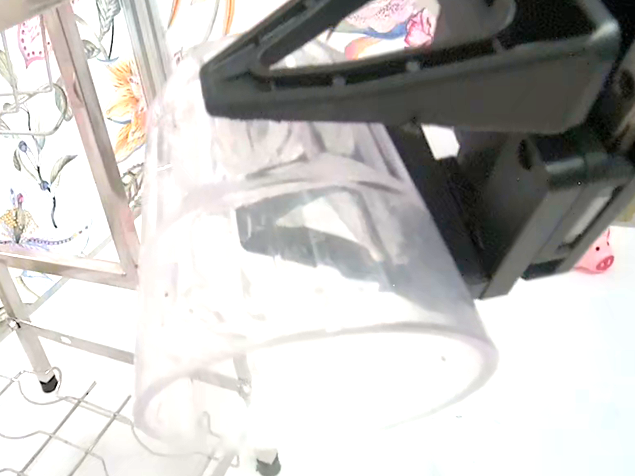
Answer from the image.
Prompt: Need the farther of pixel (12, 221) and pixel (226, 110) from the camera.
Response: Pixel (12, 221)

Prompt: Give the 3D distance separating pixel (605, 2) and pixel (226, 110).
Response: 0.080 meters

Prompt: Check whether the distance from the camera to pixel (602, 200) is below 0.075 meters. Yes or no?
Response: No

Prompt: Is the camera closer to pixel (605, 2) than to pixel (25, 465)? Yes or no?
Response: Yes

